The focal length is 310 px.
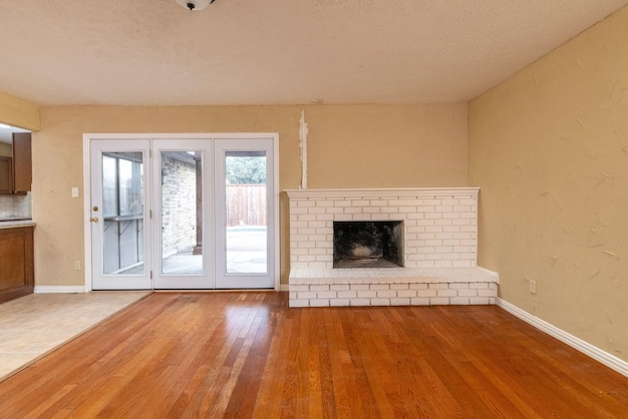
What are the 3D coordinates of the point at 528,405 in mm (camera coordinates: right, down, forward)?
(1184, 1085, 1715)

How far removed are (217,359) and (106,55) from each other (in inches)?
102

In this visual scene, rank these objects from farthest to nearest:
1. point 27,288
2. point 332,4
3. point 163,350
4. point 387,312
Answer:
point 27,288 > point 387,312 > point 163,350 > point 332,4

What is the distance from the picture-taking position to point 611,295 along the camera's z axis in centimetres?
211

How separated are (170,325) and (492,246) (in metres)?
3.45

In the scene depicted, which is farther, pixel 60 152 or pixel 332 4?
pixel 60 152

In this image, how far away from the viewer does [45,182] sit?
3.88m

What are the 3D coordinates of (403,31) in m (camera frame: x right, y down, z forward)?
(0.64, -1.28, 2.22)

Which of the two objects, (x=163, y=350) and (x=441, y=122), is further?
(x=441, y=122)

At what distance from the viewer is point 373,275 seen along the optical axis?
3.44 m

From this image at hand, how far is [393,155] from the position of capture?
154 inches

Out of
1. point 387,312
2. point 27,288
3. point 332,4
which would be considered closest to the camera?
point 332,4

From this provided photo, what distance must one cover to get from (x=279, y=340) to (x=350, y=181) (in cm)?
212

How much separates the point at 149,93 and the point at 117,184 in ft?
4.31

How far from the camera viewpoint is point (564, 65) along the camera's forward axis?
2.45 m

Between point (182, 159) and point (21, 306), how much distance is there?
92.9 inches

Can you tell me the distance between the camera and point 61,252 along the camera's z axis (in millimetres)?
3899

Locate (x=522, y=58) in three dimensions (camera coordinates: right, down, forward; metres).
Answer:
(1.80, -1.31, 2.69)

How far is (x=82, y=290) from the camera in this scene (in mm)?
3902

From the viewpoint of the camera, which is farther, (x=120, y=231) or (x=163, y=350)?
(x=120, y=231)

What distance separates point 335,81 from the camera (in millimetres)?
3129

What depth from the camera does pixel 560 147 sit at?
2.51 meters

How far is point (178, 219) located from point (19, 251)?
186 cm
